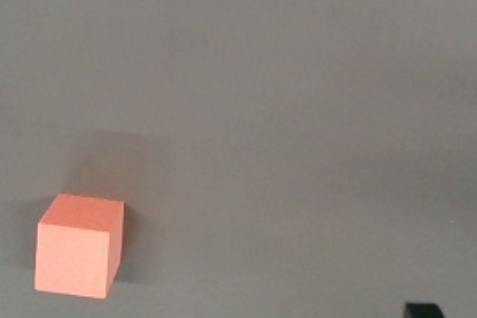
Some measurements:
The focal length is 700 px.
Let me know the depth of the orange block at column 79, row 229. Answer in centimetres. 57.0 centimetres
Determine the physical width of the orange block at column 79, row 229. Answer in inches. 2.8 inches
